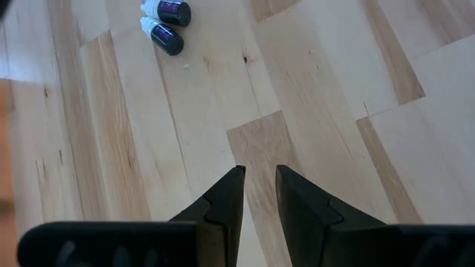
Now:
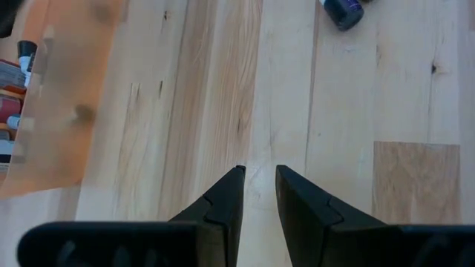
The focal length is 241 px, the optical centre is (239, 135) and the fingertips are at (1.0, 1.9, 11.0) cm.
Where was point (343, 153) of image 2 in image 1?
[208, 150]
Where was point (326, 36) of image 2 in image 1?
[167, 63]
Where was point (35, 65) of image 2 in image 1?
out of view
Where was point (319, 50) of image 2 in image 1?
[165, 75]
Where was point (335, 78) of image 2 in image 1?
[183, 93]
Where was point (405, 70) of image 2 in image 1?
[228, 67]
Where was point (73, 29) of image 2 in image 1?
out of view
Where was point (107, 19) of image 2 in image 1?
out of view
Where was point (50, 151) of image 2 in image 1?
out of view
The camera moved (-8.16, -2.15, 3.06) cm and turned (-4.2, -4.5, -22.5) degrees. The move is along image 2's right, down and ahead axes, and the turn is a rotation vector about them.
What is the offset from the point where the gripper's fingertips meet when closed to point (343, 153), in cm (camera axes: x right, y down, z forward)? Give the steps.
In image 1: (208, 150)
Lens distortion: small
Corrected for the turn = (208, 150) rotated by (4.2, 4.5, 22.5) degrees = (227, 123)
Parallax in x = 227 − 343 = -116 px
Pixels from centre = 227 − 239 = -12 px
Depth = (focal length × move right − pixels from centre × move ahead) ÷ parallax = (241 × (-8.16) − (-12) × 3.06) ÷ (-116) = (-1966.56 − (-36.72)) ÷ (-116) = -1929.84 ÷ (-116) = 16.6 cm
Right of the camera = (x − centre x) × depth ÷ focal length = (343 − 239) × 16.6 ÷ 241 = 7.2 cm
Down from the camera = (y − centre y) × depth ÷ focal length = (153 − 135) × 16.6 ÷ 241 = 1.2 cm
From the fingertips = (right, down, depth) − fingertips = (7.2, 1.2, 16.6) − (1.0, 1.9, 11.0) = (6.2, -0.7, 5.6) cm
Between the fingers? no
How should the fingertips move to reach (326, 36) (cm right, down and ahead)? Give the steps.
In image 1: (167, 63)
Lens distortion: small
Corrected for the turn = (167, 63) rotated by (4.2, 4.5, 22.5) degrees = (222, 26)
Parallax in x = 222 − 326 = -104 px
Pixels from centre = 222 − 239 = -17 px
Depth = (focal length × move right − pixels from centre × move ahead) ÷ parallax = (241 × (-8.16) − (-17) × 3.06) ÷ (-104) = (-1966.56 − (-52.02)) ÷ (-104) = -1914.54 ÷ (-104) = 18.4 cm
Right of the camera ≈ 6.8 cm
Down from the camera ≈ -7.7 cm
From the fingertips = (right, down, depth) − fingertips = (6.8, -7.7, 18.4) − (1.0, 1.9, 11.0) = (5.8, -9.6, 7.4) cm
Between the fingers? no
